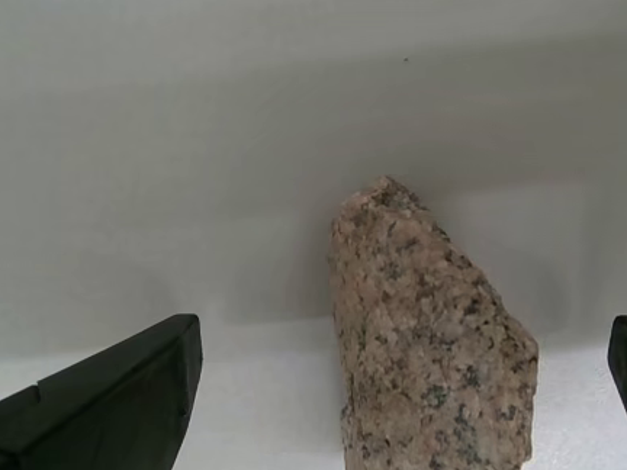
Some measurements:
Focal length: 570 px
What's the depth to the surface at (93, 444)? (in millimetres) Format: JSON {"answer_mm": 73}
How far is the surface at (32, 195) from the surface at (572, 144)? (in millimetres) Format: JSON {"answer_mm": 110}
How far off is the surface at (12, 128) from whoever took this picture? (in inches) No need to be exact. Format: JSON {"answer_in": 5}
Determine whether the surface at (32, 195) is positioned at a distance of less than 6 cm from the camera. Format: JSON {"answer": false}
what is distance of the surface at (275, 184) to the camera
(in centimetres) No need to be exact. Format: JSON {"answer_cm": 12}
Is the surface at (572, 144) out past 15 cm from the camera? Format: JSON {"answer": false}
